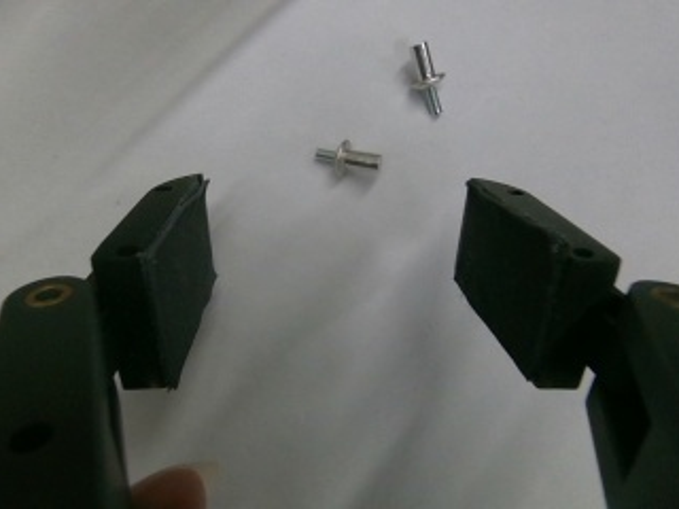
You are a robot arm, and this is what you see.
Q1. How far does the point at (336, 427) lie from the point of view of this shot (cm)? Reply in plain English.
A1. I'd say 11.5 cm.

Q2. Of the point at (98, 45) and the point at (550, 232), is the latter farther from the camera? Return a boolean.
A2. False

Q3. What distance is the point at (635, 420) from the camera at (cm)? Reply in plain English.
A3. Roughly 6.6 cm.

Q4. What's the distance to the point at (380, 240) from the camera position (cm)? Reply in plain English.
A4. 12.2 cm, roughly.

Q5. For the log: distance between the point at (550, 232) and the point at (98, 45) (cm)? Reply in plain English.
A5. 10.9 cm

